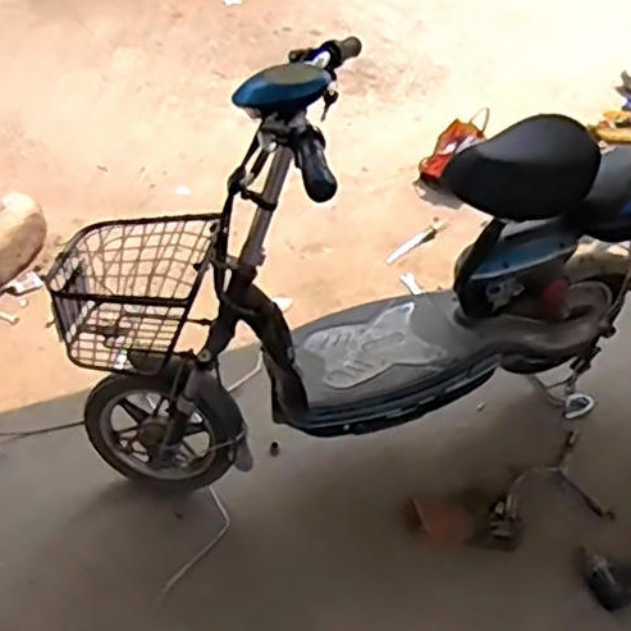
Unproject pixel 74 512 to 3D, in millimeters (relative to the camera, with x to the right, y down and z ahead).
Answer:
(-508, 416, 1575)

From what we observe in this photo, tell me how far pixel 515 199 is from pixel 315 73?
46.2 centimetres

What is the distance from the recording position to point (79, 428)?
173.3cm

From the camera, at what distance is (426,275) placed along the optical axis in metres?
2.201

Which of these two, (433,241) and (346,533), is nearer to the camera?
(346,533)

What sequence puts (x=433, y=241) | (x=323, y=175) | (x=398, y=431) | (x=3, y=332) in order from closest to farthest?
(x=323, y=175), (x=398, y=431), (x=3, y=332), (x=433, y=241)

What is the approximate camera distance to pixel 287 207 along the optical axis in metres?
2.254

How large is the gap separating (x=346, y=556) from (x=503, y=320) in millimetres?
570

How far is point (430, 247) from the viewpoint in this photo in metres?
2.239

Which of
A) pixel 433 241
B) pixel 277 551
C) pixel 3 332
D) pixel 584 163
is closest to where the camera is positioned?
pixel 584 163

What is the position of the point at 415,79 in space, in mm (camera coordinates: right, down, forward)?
(343, -819, 2787)

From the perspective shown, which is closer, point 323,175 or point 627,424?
point 323,175

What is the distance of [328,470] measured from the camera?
1644mm

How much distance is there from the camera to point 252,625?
143.1cm

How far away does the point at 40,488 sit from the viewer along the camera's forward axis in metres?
1.605

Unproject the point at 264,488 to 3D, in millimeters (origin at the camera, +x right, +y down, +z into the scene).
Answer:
(-110, 369, 1623)

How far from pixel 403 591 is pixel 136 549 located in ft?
1.771

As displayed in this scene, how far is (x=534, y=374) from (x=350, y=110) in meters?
1.217

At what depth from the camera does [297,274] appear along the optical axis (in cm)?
210.4

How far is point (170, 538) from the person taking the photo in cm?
154.1

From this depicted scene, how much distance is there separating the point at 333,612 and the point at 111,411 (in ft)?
1.971

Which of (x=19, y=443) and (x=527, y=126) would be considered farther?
(x=19, y=443)

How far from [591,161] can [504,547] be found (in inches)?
29.66
